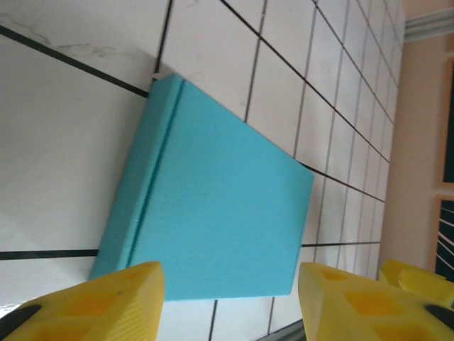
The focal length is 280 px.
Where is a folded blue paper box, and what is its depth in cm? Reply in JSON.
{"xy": [213, 213], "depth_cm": 19.2}
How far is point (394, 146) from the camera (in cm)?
72.9
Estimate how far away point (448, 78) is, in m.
0.697
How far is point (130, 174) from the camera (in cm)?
16.5
